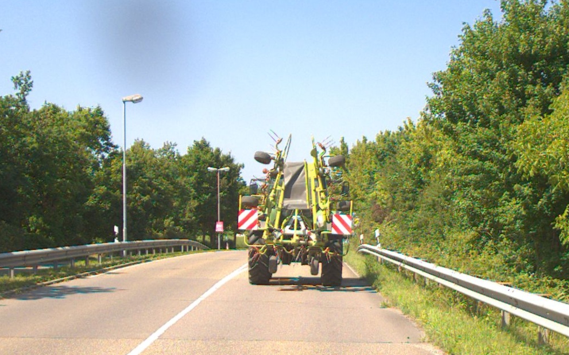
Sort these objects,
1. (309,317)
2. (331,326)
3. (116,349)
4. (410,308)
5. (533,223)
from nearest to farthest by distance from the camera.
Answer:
(116,349) → (331,326) → (309,317) → (410,308) → (533,223)

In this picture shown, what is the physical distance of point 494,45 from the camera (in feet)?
71.9

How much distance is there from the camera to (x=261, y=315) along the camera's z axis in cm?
1532

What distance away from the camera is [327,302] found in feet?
59.7

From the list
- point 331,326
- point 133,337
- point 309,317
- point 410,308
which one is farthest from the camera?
point 410,308

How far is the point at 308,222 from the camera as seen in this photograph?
21707 mm

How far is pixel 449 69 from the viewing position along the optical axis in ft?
76.2

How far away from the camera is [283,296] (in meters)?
19.5

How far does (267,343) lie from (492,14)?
14.3m

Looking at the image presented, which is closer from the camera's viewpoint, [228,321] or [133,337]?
[133,337]

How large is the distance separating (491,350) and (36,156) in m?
34.2

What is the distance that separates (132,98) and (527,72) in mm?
20899

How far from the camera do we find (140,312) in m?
15.7

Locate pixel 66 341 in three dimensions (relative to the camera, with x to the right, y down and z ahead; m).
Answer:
(-2.79, 2.01, 11.89)

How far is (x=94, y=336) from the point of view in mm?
12248

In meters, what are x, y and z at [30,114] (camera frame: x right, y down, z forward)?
(-10.85, -2.53, 40.08)

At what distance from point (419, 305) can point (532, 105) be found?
5185mm

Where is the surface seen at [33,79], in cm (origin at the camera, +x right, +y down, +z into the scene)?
(-1080, -401, 4040)

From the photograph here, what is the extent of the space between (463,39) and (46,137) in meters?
23.5

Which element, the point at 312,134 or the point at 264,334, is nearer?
the point at 264,334

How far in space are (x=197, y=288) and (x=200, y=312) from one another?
580cm

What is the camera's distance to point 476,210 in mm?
25598

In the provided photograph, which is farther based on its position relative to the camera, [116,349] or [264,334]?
[264,334]
